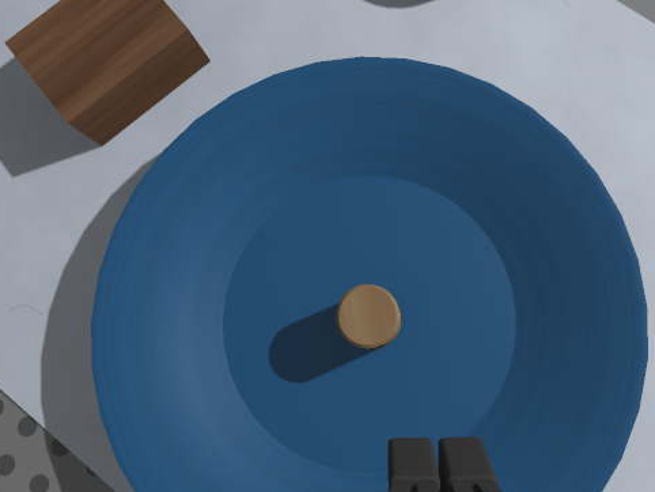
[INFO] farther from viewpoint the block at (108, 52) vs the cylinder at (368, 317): The block.
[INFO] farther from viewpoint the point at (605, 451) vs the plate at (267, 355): The plate at (267, 355).
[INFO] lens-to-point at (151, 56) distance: 26 cm.
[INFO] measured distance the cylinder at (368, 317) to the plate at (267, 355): 5 cm.
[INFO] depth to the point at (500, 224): 25 cm.
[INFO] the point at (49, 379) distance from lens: 27 cm.
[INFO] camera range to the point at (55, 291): 28 cm.
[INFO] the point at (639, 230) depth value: 25 cm.
